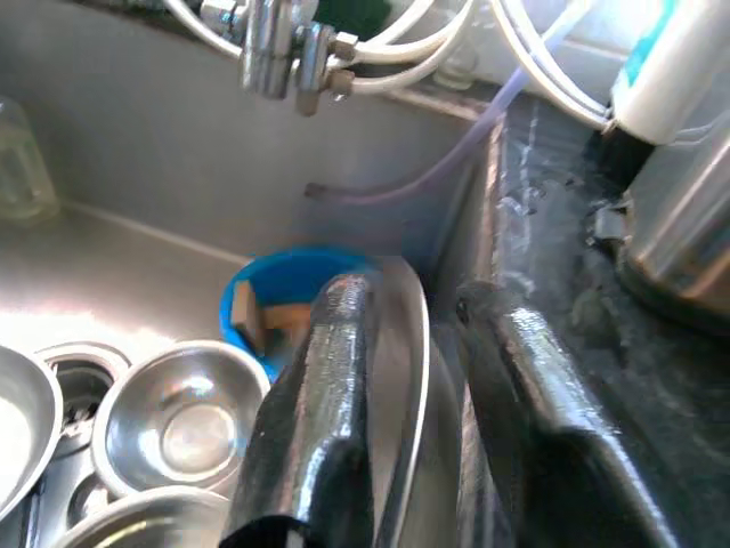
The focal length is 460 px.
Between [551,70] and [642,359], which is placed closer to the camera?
[642,359]

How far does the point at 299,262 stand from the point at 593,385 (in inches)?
15.47

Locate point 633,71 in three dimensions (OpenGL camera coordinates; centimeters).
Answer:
(16.0, 11.5, -26.3)

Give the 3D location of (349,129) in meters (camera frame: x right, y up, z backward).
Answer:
(-0.009, 0.113, -0.372)

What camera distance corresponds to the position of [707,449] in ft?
0.449

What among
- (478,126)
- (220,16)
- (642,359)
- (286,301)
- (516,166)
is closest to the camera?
(642,359)

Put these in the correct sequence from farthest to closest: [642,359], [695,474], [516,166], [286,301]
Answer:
1. [286,301]
2. [516,166]
3. [642,359]
4. [695,474]

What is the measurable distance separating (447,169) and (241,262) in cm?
25.4

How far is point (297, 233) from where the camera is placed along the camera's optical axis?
18.07 inches

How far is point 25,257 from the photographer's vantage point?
0.466 meters

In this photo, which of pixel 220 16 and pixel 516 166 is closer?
pixel 220 16

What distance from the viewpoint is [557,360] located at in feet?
0.213

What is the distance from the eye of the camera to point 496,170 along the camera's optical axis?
0.858 ft

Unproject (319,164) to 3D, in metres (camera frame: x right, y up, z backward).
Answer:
(-0.036, 0.091, -0.401)

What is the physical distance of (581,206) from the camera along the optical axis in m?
0.239

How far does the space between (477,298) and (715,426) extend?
11.6 cm

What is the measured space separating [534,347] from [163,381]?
347 mm

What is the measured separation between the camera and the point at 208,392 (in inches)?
14.21

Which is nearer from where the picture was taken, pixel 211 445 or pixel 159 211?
pixel 211 445

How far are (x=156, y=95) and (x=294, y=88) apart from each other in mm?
258

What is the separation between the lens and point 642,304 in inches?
7.29

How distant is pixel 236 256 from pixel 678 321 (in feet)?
1.369

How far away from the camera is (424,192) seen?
0.380 meters
